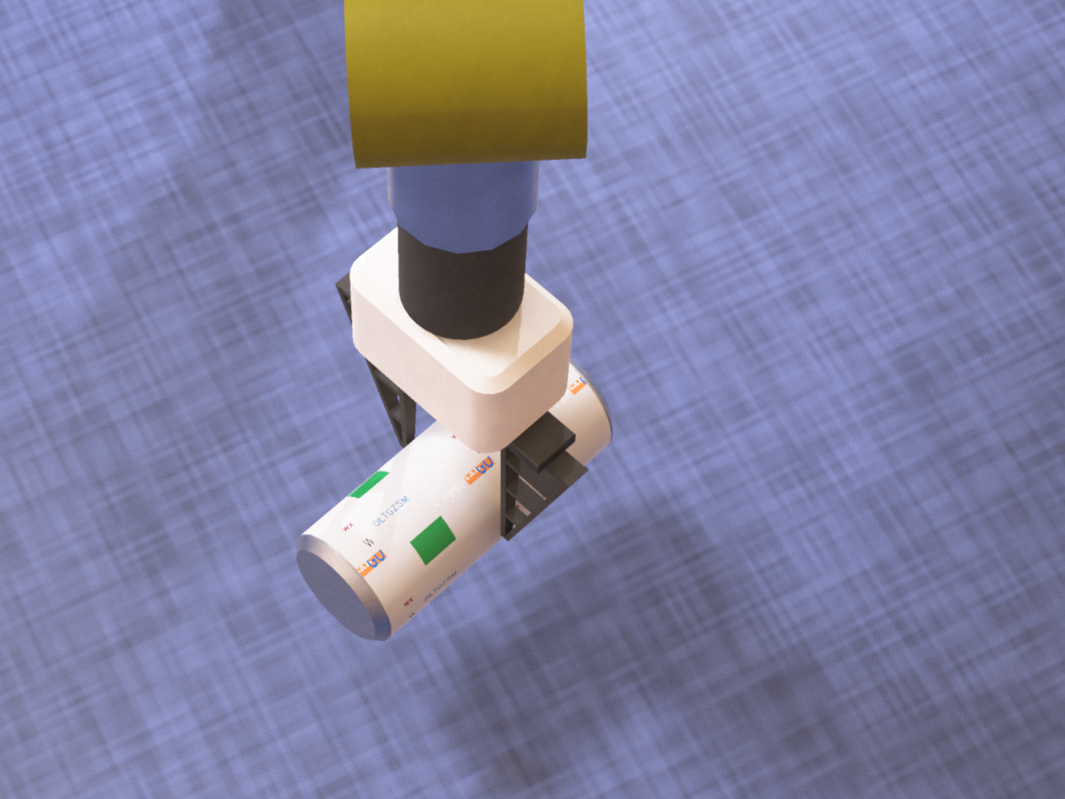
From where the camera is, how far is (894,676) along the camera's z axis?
1.08 m

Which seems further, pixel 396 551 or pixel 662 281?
pixel 662 281

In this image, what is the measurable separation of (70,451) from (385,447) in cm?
14.2

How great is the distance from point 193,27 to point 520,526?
1.269 feet

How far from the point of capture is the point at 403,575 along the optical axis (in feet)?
3.15

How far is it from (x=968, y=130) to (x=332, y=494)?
14.04 inches

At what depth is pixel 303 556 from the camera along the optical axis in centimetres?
97.6

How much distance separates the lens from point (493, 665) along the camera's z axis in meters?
1.08

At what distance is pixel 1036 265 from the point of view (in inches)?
46.06

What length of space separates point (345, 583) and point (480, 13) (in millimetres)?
294

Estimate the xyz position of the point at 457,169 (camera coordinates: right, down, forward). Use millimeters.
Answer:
(-23, -72, 775)

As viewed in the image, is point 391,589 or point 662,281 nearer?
point 391,589

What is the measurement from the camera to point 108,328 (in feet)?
3.79

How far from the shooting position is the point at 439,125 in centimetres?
74.6

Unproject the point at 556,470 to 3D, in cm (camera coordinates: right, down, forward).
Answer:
(0.9, 2.6, 90.8)

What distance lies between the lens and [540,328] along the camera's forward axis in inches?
34.36

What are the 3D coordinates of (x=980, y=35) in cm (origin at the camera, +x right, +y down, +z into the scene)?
(22.0, -17.9, 122.9)

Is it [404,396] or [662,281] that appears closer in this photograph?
[404,396]

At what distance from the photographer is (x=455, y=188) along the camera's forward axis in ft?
2.57

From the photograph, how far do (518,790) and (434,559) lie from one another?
5.42 inches

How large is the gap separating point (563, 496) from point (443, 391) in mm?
242
